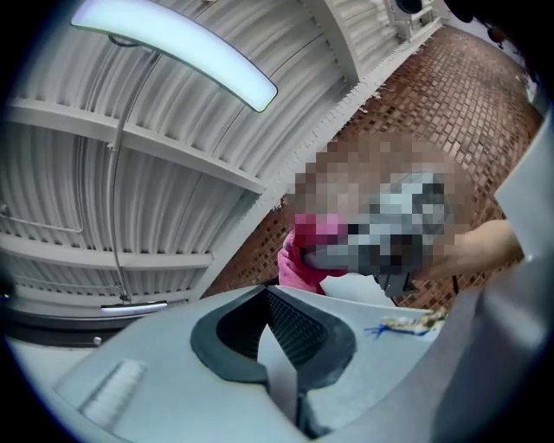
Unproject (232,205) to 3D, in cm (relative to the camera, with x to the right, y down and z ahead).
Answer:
(-56.7, -18.7, 152.3)

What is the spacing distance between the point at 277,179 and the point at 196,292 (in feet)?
8.31

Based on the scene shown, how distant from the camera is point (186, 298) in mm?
2238

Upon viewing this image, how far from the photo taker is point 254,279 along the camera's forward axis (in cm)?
126.4

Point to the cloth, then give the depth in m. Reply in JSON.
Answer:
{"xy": [298, 260], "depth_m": 0.132}

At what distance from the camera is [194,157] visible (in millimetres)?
785

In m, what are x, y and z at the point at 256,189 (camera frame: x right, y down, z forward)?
(-0.237, -0.324, 1.331)

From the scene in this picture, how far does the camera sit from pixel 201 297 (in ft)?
6.47

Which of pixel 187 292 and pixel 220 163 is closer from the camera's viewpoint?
pixel 220 163

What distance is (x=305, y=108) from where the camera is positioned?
41.61 inches

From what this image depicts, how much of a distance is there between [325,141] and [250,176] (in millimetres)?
788

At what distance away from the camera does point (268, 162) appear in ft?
4.42

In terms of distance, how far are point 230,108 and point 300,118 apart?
70.1 cm

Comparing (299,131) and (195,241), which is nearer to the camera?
(299,131)

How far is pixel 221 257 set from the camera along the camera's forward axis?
5.490ft

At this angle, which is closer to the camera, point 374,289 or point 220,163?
point 374,289

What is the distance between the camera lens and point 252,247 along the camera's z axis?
1.34m

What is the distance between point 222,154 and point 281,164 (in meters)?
0.57
